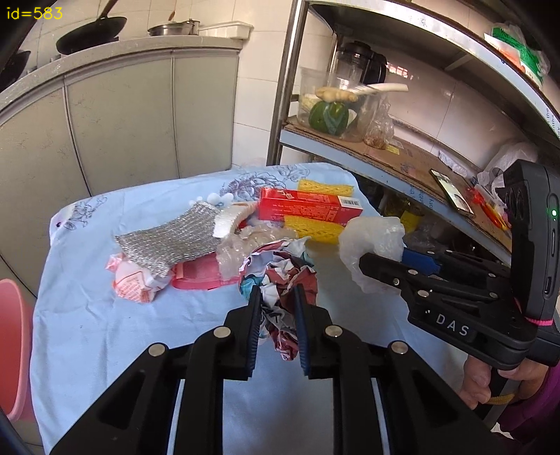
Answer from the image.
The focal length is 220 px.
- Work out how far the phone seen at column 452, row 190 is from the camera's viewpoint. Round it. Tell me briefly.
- Approximately 38 cm.
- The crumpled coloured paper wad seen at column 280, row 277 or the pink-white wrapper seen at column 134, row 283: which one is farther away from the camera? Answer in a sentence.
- The pink-white wrapper is deeper.
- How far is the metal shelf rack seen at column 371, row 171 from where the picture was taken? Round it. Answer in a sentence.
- It's 44 cm away.
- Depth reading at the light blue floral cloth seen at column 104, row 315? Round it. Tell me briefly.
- Maybe 16 cm.
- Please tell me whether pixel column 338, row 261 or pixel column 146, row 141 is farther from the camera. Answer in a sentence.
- Pixel column 146, row 141 is further.
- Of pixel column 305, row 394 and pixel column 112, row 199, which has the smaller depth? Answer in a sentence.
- I'd say pixel column 305, row 394.
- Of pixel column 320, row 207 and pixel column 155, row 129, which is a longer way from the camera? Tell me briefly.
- Pixel column 155, row 129.
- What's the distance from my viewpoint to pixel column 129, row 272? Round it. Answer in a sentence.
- That's 16 cm.
